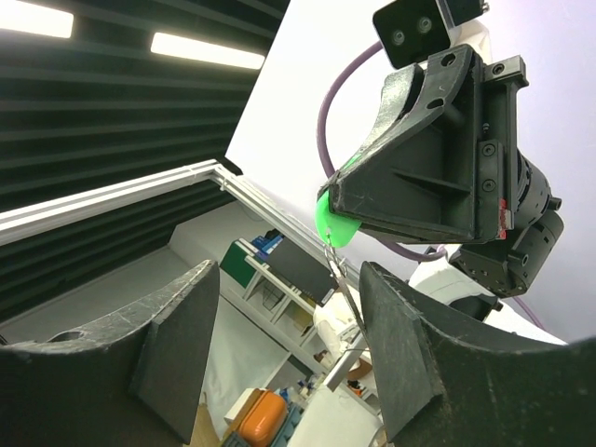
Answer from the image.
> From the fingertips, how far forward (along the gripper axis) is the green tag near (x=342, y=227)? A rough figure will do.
~0.01 m
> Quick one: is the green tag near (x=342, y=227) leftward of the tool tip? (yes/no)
no
